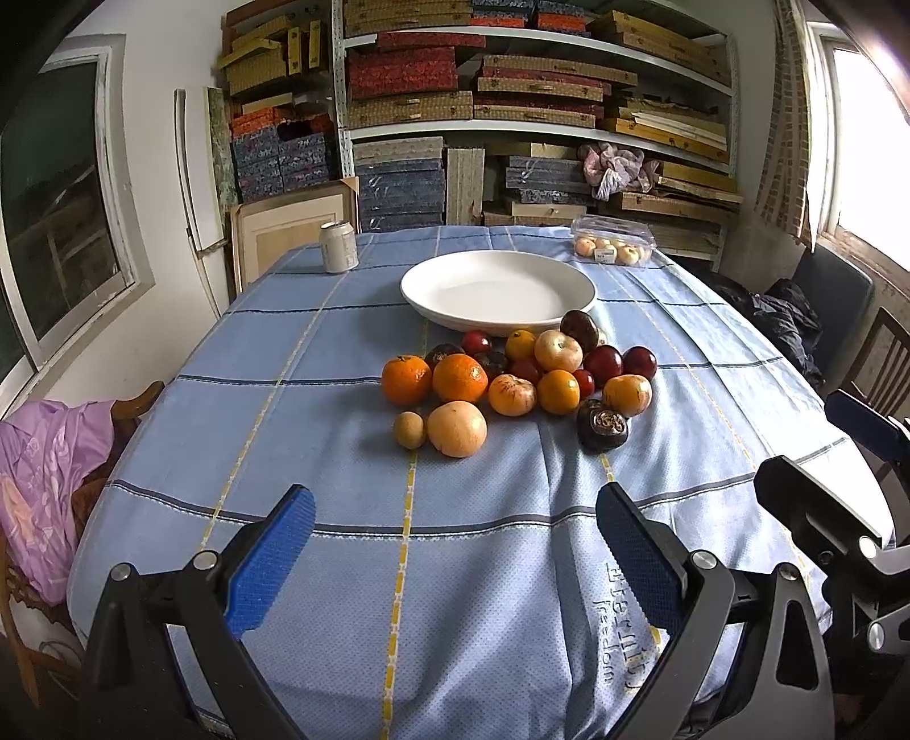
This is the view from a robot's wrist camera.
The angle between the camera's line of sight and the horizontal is 37 degrees.
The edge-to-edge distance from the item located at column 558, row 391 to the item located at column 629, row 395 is 24 mm.
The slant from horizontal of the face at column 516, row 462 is 0 degrees.
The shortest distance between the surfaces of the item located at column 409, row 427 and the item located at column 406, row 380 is 30 mm.
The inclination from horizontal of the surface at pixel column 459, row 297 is 1 degree.
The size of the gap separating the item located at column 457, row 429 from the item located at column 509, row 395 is 22 mm.
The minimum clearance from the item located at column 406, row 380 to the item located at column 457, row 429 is 34 mm.
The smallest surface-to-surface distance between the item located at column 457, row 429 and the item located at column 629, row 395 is 108 mm.
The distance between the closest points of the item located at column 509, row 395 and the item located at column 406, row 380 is 51 mm.
